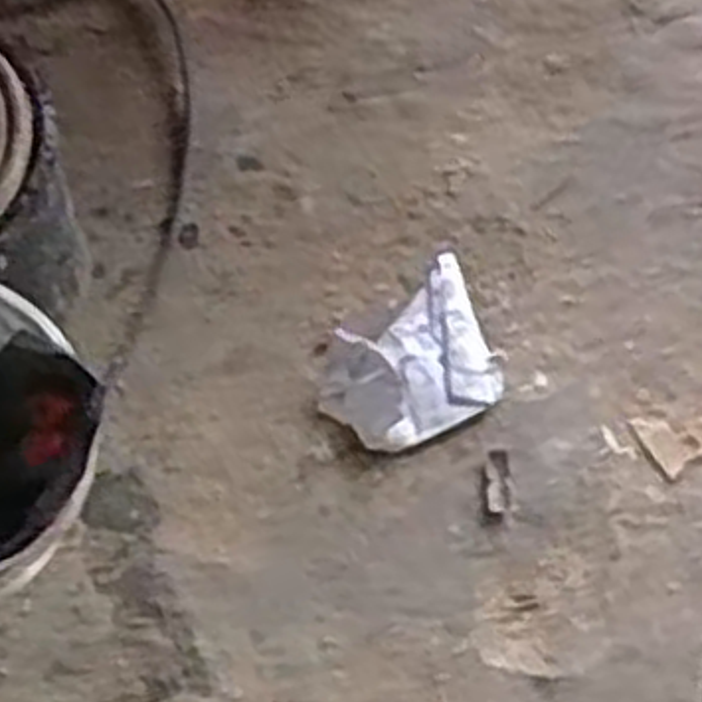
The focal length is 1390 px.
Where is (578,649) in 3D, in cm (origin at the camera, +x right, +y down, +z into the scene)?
(15.2, 20.0, 93.8)

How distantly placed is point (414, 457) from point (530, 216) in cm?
21.4

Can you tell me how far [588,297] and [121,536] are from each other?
38.6 centimetres

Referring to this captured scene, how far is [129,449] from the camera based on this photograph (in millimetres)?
985

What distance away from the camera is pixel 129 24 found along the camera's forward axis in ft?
3.729

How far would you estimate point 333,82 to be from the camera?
1.114 m

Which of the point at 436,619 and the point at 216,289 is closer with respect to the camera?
the point at 436,619

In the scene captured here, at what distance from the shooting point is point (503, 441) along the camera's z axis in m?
0.991

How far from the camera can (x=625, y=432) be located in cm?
100.0

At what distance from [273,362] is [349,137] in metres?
0.197

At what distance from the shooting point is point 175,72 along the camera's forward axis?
1.109 metres

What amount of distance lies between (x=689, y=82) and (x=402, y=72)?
0.734 feet

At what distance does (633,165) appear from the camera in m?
1.086

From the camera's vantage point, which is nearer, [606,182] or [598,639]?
[598,639]

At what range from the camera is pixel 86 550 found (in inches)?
37.38

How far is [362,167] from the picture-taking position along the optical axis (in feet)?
3.535

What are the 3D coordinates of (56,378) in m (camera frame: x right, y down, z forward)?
(-0.168, 0.016, 0.780)

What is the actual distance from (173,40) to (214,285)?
9.03 inches

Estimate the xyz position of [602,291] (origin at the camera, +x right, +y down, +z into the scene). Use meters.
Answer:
(0.185, -0.044, 1.046)

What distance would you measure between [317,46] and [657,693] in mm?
563
